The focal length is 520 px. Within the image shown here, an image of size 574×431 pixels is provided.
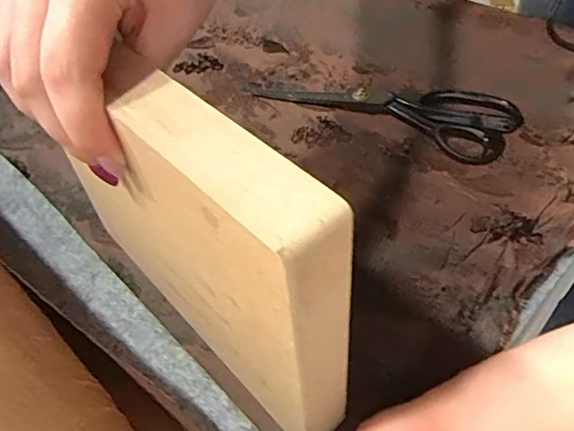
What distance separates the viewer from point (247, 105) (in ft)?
1.613

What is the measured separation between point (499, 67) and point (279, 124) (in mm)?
205

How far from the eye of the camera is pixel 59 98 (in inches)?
7.65

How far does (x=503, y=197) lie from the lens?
0.390 metres

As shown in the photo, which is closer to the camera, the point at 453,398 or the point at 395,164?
the point at 453,398

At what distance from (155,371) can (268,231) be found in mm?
211

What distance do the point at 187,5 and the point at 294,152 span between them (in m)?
0.227

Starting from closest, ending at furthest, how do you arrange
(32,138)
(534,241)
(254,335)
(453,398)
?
(254,335) → (453,398) → (534,241) → (32,138)

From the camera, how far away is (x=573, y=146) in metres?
0.420

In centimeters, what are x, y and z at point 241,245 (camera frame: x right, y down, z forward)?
(-1.5, 1.0, 16.9)

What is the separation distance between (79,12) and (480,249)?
11.28 inches

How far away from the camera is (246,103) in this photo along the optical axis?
19.42 inches

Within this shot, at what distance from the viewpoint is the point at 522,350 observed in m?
0.247

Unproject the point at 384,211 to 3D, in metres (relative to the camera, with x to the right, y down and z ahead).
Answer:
(0.074, -0.003, 0.393)

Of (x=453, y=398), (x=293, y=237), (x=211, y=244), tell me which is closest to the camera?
(x=293, y=237)

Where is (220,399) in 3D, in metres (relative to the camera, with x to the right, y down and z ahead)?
(-0.040, 0.110, 0.311)

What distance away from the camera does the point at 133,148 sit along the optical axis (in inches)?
8.04

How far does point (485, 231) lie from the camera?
14.43 inches

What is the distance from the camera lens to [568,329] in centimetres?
24.4

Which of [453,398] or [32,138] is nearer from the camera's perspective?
[453,398]

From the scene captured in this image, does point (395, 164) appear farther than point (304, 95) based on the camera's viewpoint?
No

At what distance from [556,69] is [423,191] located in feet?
0.557

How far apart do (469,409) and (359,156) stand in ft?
0.793
